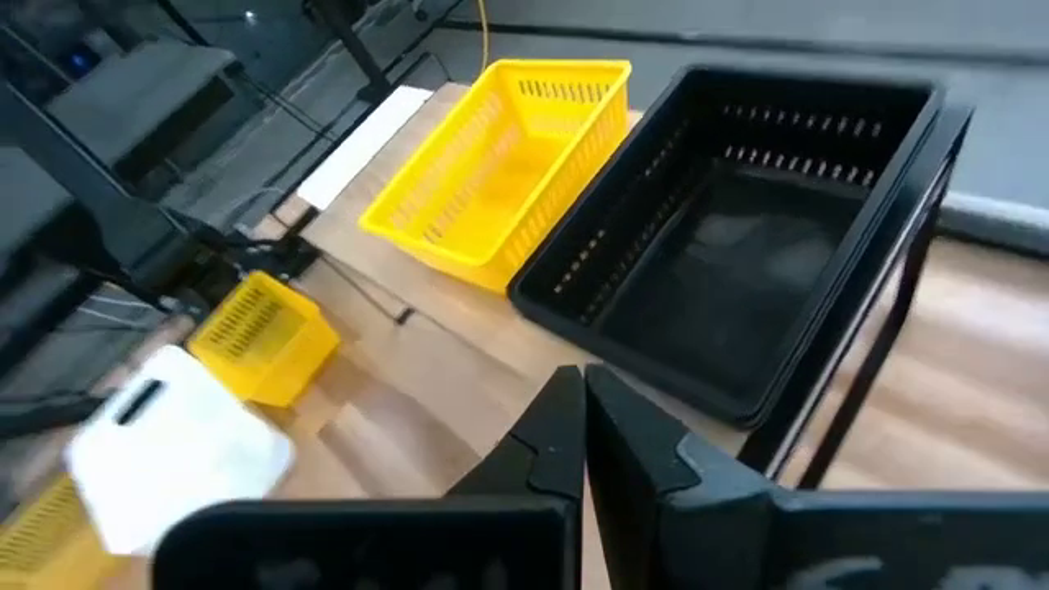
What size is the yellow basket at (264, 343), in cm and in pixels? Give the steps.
Physical size: about 13.3 cm
Opposite edges: (228, 385), (305, 298)
Size in the image = sqrt((305 - 228)^2 + (385 - 298)^2) = 116 px
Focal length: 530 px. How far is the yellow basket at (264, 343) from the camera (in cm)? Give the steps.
Distance from the camera = focal length * physical size / size in the image = 530 * 13.3 / 116 = 60.8 cm
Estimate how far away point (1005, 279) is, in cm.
34.6
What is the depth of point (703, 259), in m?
0.253
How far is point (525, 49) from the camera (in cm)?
254.5
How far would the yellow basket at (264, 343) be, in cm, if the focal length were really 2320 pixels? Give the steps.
Distance from the camera = focal length * physical size / size in the image = 2320 * 13.3 / 116 = 266.0 cm
